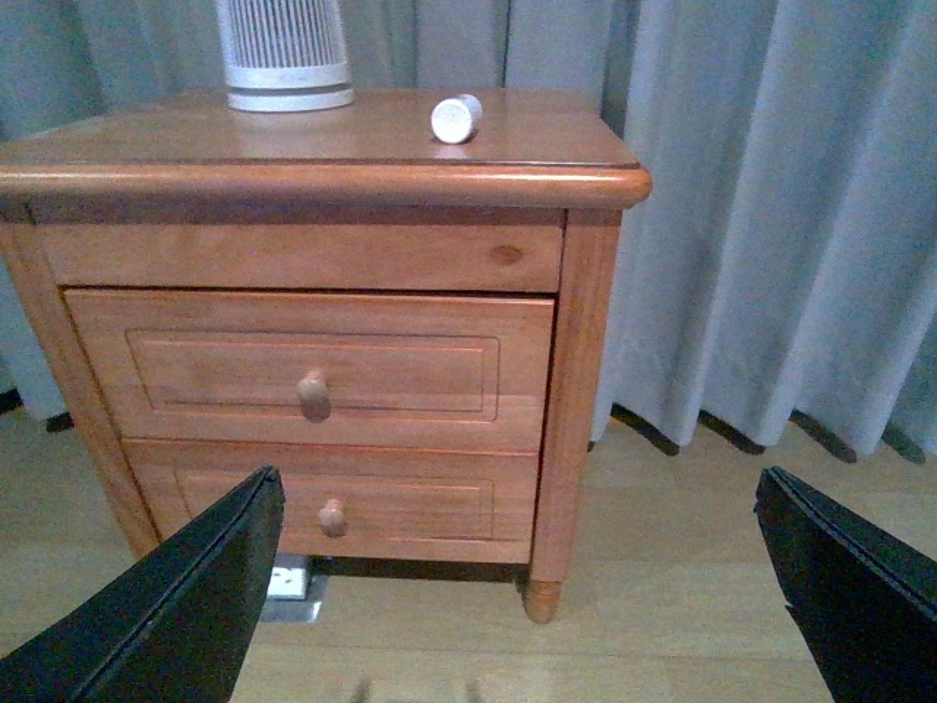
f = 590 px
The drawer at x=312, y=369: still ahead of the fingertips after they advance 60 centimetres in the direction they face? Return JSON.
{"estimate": false}
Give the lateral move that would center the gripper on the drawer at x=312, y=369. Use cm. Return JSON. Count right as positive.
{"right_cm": -13.4}
